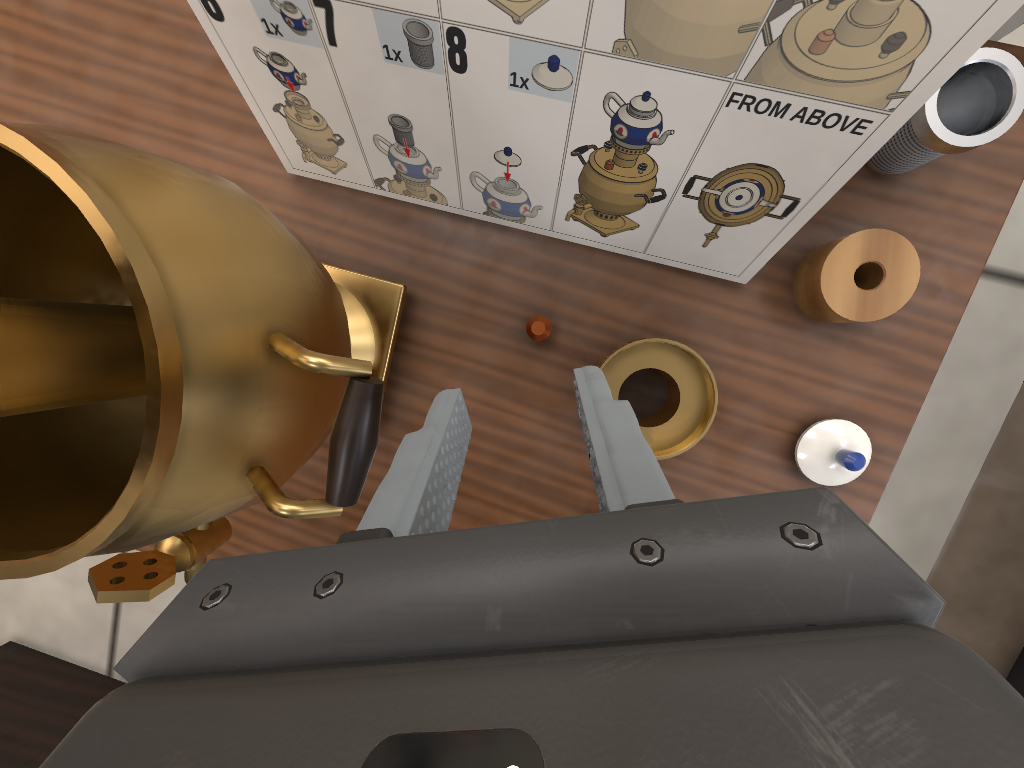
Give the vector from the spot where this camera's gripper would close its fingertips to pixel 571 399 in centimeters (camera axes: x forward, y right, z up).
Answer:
(20.1, 5.2, -0.8)

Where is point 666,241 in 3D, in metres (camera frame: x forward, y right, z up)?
(0.302, 0.123, 0.114)

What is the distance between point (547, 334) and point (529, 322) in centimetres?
1.9

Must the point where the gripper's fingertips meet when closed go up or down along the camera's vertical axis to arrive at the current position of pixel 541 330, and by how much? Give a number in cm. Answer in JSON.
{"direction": "up", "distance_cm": 5.2}

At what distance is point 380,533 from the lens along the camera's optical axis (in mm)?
82

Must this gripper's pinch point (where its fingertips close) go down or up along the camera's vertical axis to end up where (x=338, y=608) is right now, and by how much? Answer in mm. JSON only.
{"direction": "down", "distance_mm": 28}

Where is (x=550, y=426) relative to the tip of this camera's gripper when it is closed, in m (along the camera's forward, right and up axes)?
(0.207, 0.033, -0.034)

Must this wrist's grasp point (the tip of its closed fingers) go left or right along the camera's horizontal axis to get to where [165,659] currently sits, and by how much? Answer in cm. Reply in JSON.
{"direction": "left", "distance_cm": 5.4}

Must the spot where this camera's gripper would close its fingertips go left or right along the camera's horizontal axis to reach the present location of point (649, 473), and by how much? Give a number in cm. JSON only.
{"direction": "right", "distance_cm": 2.8}

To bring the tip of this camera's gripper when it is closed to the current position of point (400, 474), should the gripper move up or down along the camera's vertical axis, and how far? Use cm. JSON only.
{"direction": "down", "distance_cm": 1.9}

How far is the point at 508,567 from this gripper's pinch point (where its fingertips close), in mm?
98

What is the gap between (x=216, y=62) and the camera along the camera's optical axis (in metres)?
0.349

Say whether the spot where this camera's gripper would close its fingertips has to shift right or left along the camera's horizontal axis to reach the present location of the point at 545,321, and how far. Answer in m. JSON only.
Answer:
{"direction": "right", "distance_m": 0.025}

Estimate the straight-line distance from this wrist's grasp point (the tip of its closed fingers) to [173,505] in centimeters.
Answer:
15.2

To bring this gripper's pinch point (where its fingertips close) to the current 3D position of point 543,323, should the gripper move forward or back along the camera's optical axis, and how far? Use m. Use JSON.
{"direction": "forward", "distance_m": 0.172}

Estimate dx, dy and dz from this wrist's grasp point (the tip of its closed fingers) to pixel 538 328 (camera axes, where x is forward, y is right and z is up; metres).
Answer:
(0.173, 0.019, 0.054)

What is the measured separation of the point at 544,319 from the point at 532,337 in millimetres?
19

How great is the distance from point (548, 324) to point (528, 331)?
0.060 feet

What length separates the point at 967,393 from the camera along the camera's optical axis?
0.948 m

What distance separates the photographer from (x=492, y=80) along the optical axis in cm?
23.0
